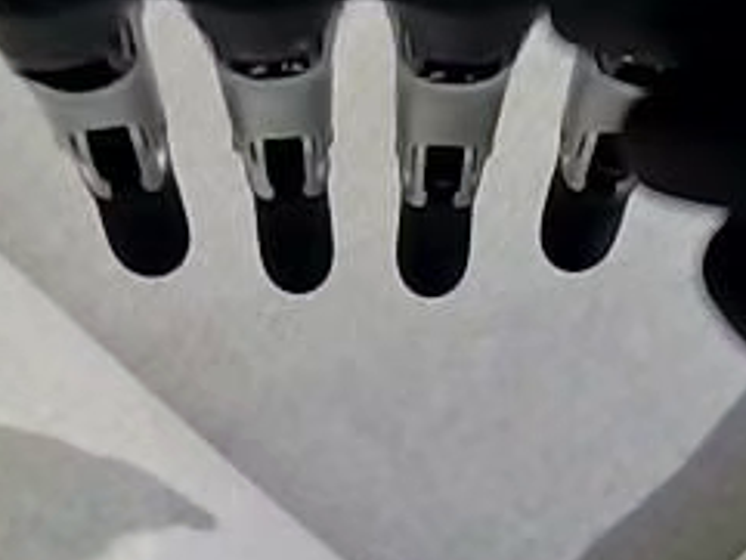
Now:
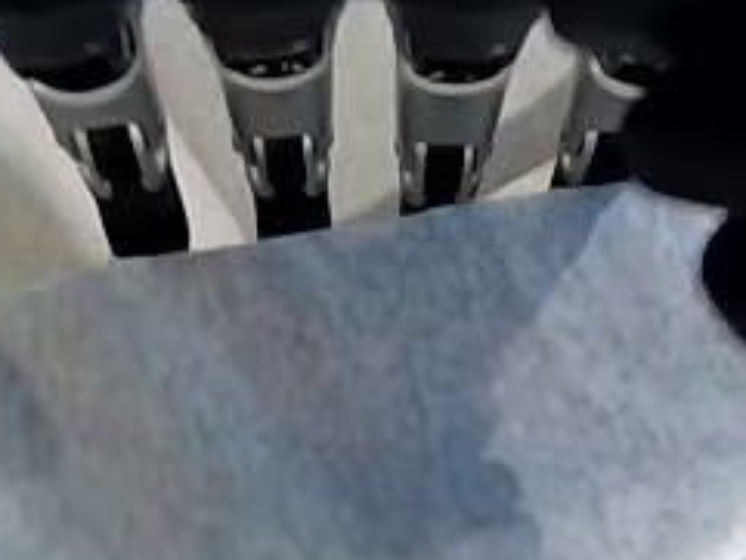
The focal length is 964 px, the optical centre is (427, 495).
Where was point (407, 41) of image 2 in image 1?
on the gripper
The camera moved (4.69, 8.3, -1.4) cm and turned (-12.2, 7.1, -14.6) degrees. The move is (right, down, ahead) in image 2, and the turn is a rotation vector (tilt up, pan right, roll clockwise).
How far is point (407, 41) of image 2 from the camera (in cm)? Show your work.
Match in image 1: it moves with the camera, so can't triangulate
Depth ≈ 12.0 cm
